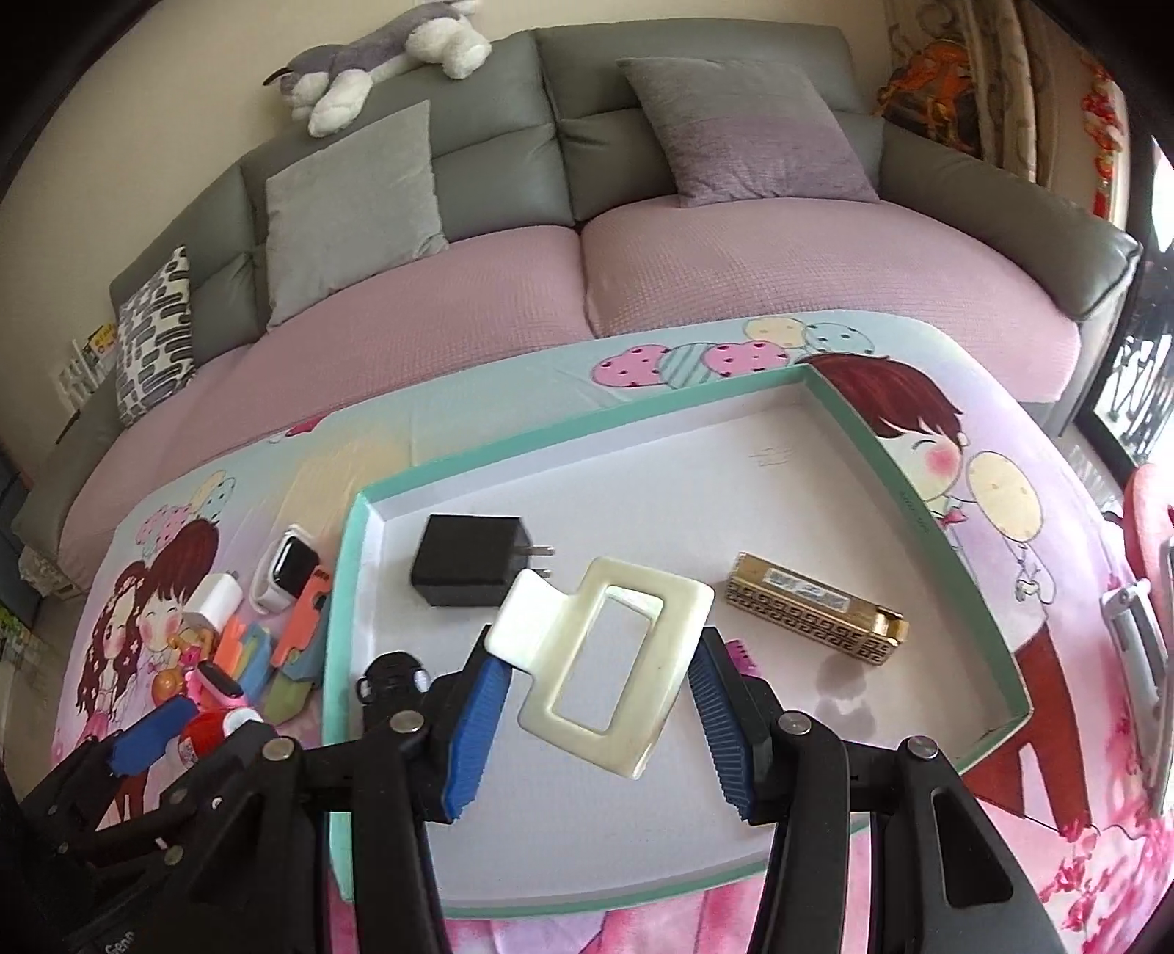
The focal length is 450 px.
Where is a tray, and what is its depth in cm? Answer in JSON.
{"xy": [352, 573], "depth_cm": 22.7}
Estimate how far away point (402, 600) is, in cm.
23.4
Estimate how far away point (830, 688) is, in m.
0.16
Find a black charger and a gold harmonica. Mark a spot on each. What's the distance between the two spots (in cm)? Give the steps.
Black charger: at (469, 561), depth ~ 20.6 cm
Gold harmonica: at (815, 605), depth ~ 16.6 cm
Gap across the image ~ 14.9 cm
Depth gap = 20.6 - 16.6 = 4.0 cm
Distance = sqrt(gap across the image**2 + depth gap**2) = sqrt(14.9**2 + 4.0**2) = 15.4 cm
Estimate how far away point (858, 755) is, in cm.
6.8
